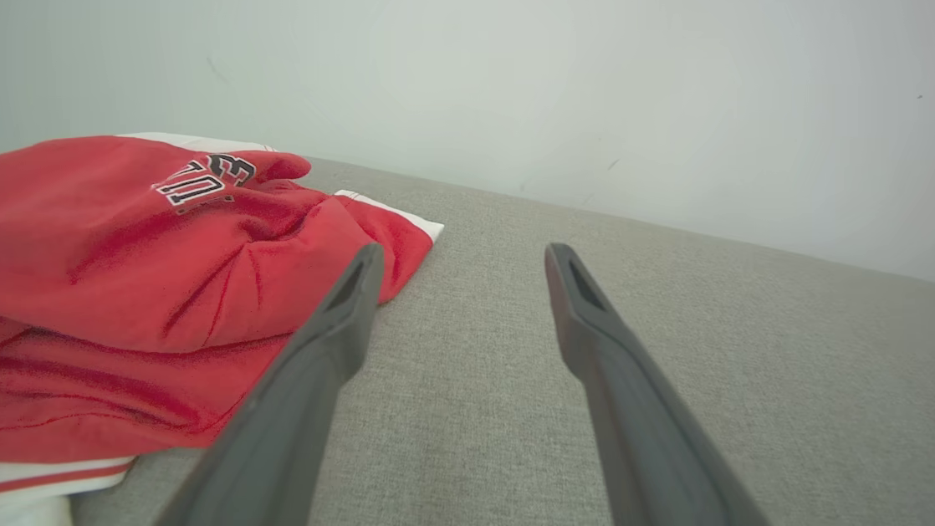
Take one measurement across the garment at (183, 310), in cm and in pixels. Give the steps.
True size ≈ 13.4 cm
Endpoints: (183, 148), (183, 445)
Apparent size = 445 - 148 = 297 px
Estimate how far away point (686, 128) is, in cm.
55.5
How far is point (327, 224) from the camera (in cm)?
20.8
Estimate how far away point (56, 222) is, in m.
0.142
